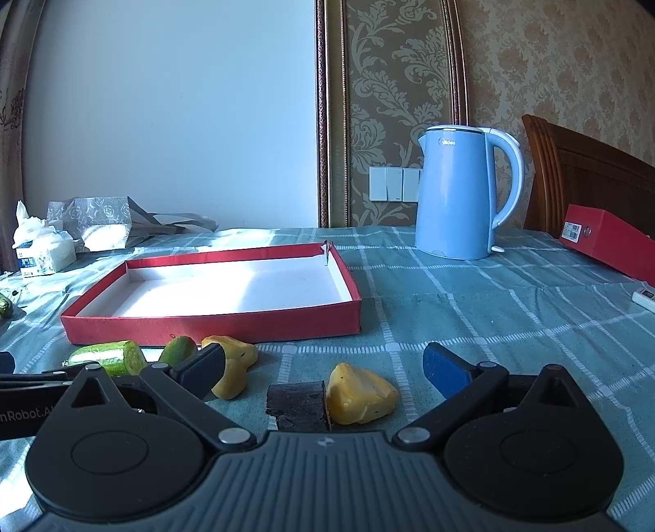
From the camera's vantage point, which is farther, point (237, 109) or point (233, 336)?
point (237, 109)

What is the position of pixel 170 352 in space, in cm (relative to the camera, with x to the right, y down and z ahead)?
(-11.5, 6.0, 20.3)

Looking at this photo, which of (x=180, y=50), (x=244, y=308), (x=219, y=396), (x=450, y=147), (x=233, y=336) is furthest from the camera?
(x=180, y=50)

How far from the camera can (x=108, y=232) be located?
554 mm

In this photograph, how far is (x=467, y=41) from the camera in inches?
25.82

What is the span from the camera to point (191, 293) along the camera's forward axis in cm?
36.0

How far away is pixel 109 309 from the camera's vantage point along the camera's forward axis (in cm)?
31.2

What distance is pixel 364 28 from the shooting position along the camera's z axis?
618mm

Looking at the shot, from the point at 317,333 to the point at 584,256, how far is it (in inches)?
24.64

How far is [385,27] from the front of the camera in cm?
61.6

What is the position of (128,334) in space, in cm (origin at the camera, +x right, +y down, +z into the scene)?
(-18.3, 5.8, 24.0)

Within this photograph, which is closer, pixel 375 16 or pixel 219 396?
pixel 219 396

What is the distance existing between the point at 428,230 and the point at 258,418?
43.8 cm

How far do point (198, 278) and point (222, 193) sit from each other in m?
0.490

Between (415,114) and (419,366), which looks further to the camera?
(415,114)

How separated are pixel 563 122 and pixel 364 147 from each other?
2.489 ft

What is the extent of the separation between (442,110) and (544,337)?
675mm

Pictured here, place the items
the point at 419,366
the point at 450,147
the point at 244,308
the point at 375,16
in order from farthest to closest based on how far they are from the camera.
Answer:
the point at 375,16
the point at 450,147
the point at 244,308
the point at 419,366

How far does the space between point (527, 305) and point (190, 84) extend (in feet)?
3.160

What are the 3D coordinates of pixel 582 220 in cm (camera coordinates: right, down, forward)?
(53.4, -10.7, 46.1)

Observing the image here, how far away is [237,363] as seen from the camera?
20.7 centimetres

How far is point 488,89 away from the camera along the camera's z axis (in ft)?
2.323

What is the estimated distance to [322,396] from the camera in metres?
0.162
